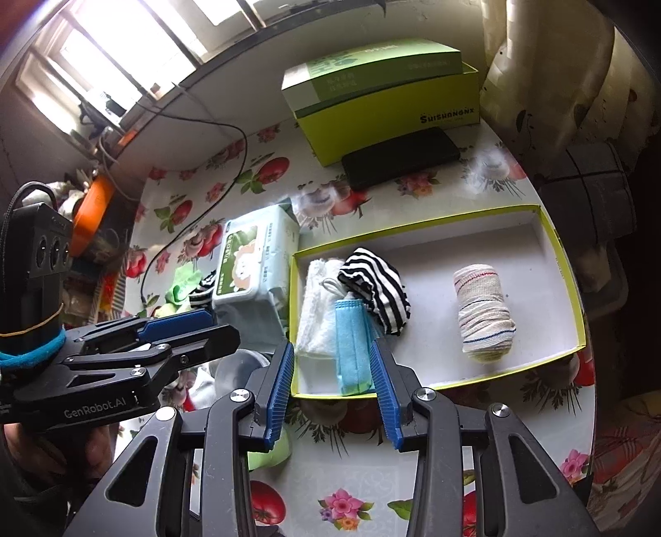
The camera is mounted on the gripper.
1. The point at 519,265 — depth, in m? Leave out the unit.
0.209
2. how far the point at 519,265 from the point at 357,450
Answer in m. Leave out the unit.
0.248
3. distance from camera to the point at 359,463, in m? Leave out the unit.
0.202
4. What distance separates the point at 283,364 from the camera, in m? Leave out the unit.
0.103
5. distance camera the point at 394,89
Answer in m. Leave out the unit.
0.254
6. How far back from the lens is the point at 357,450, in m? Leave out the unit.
0.209
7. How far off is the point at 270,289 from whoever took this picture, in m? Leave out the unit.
0.242
